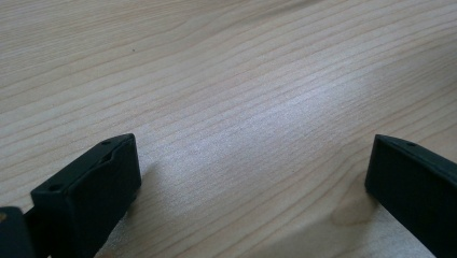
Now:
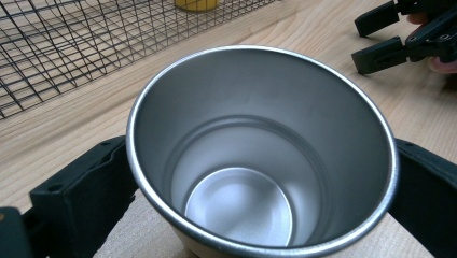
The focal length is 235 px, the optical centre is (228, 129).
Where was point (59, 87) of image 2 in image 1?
out of view
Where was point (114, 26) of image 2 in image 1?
out of view
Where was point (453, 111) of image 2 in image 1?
out of view
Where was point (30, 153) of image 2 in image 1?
[275, 16]
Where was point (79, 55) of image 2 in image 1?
out of view
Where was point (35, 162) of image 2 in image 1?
[283, 26]
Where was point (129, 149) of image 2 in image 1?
moved
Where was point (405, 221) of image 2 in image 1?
on the gripper
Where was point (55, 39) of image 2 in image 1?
out of view
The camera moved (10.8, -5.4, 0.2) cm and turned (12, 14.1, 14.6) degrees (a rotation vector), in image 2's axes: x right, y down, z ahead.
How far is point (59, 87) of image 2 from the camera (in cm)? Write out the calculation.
Match in image 1: out of view, so can't triangulate
Estimated depth ≈ 19.3 cm
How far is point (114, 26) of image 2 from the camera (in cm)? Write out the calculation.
Match in image 1: out of view, so can't triangulate
Estimated depth ≈ 25.8 cm
